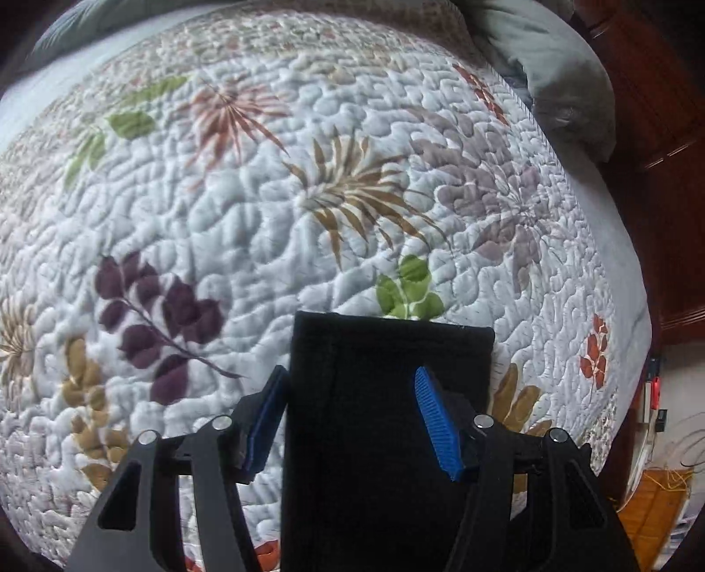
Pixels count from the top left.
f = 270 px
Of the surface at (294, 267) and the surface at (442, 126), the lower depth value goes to the surface at (294, 267).
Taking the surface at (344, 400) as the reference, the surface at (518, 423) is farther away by 4.5 centimetres.
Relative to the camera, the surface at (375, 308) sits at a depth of 15.3 centimetres.
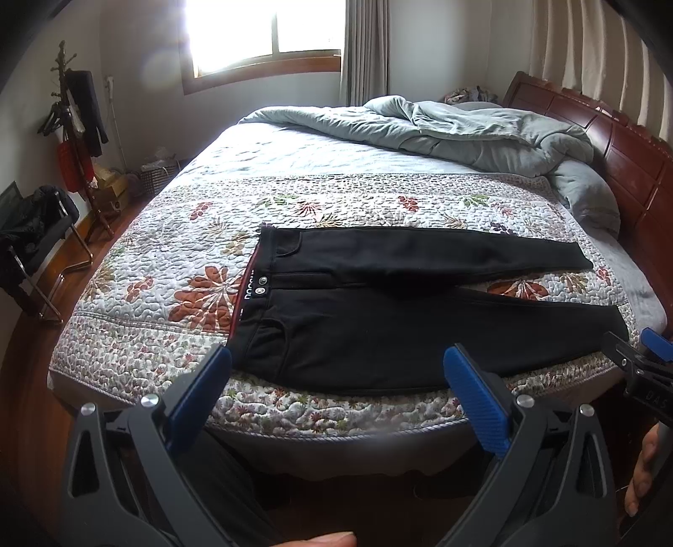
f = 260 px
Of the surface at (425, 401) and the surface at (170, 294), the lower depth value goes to the surface at (425, 401).
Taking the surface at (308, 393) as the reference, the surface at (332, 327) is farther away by 6.0 centimetres.
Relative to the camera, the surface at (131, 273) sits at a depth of 48.3 centimetres.
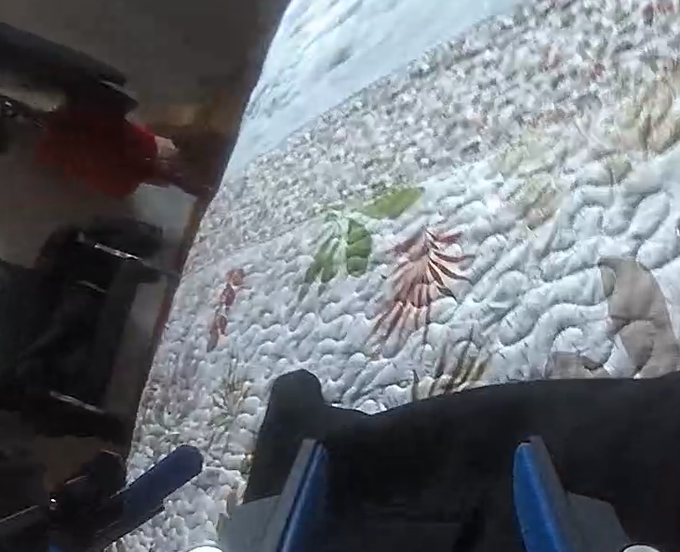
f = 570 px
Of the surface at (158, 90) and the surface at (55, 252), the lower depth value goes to the surface at (55, 252).
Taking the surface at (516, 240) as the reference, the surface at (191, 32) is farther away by 219.6 centimetres.
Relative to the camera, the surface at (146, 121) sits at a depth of 222.3 centimetres.
